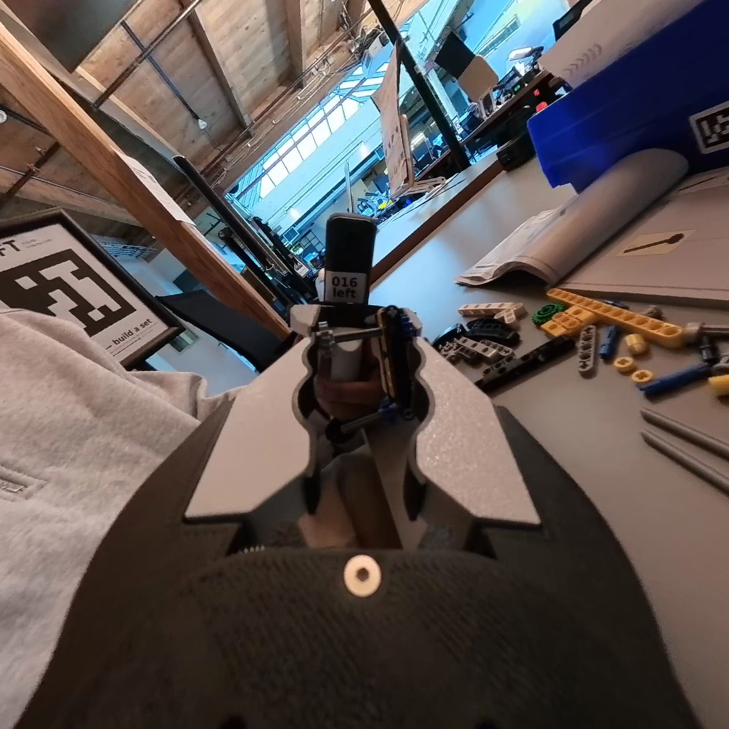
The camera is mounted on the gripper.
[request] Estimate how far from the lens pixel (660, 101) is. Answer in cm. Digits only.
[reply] 21.5
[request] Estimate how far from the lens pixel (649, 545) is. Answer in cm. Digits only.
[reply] 10.1
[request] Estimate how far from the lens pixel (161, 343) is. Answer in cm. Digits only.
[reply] 67.0
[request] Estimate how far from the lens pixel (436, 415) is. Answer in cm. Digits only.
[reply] 8.8
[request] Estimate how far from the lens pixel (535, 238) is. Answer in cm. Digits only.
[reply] 26.6
